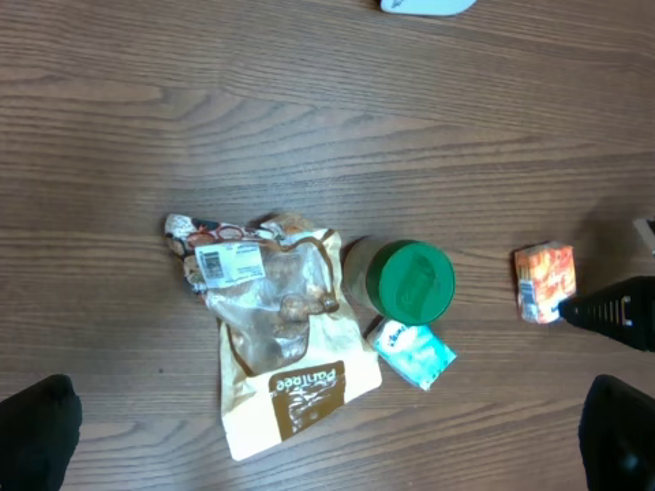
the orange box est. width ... 6 centimetres
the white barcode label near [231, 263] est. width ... 5 centimetres
